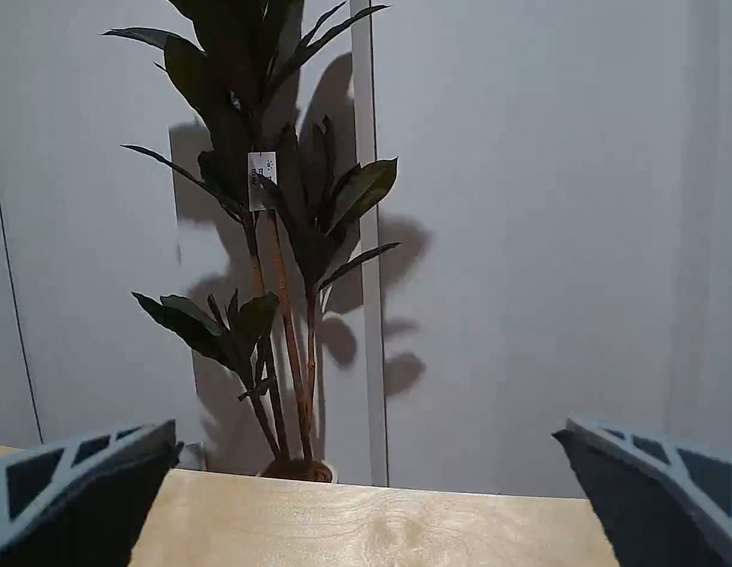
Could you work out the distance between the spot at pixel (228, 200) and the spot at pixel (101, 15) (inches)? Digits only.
32.2
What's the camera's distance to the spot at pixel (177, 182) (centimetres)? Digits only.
148.8
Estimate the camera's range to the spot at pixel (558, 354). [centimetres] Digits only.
157.0
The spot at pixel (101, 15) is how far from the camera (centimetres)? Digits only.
161.9
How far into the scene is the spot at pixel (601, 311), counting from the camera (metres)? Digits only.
1.509
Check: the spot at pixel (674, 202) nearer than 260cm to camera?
yes
